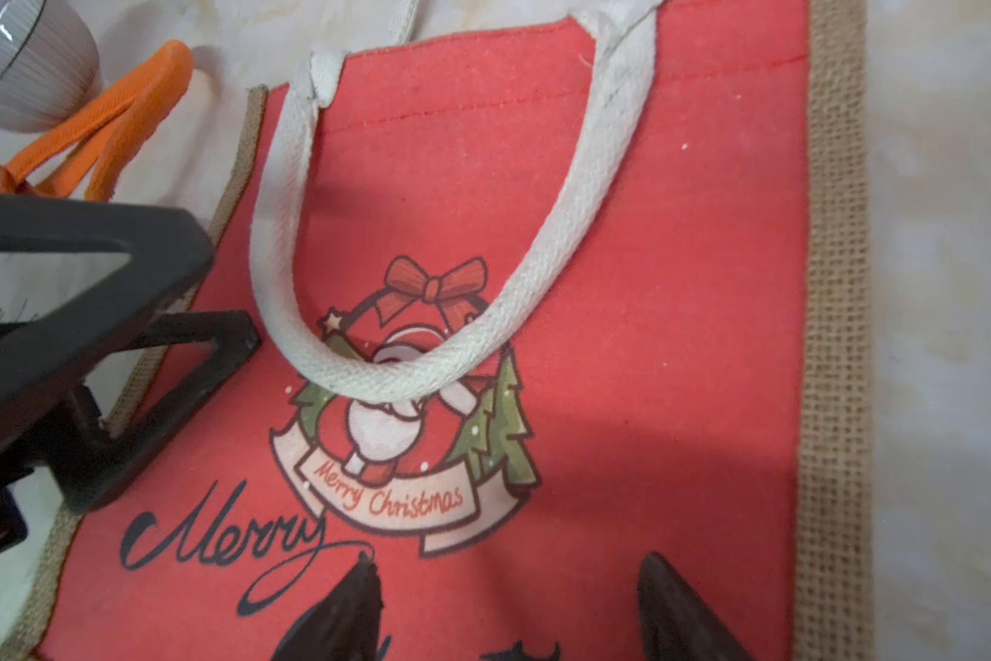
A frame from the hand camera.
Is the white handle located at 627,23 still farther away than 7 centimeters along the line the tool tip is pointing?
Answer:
yes
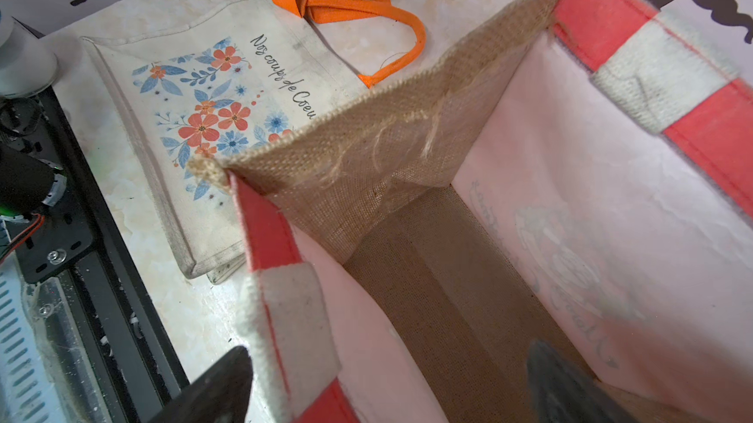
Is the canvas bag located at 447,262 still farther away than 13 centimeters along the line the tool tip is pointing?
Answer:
yes
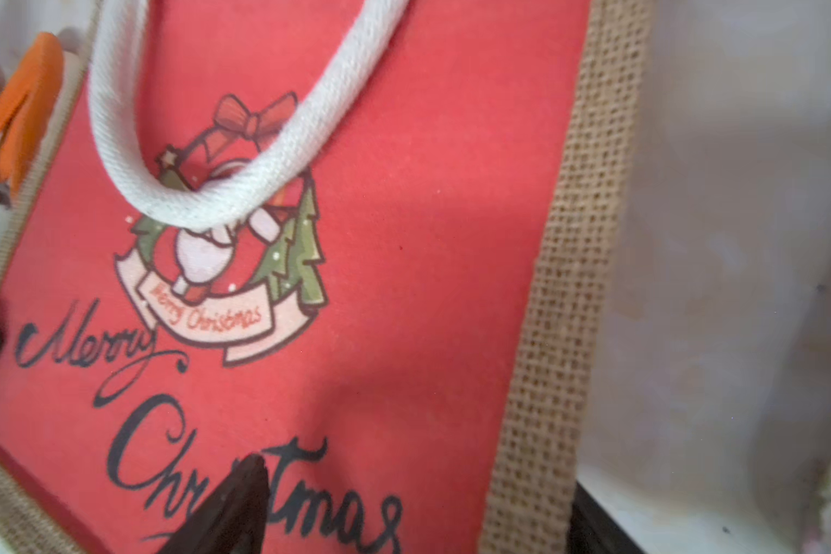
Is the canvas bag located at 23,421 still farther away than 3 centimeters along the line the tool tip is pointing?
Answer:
yes
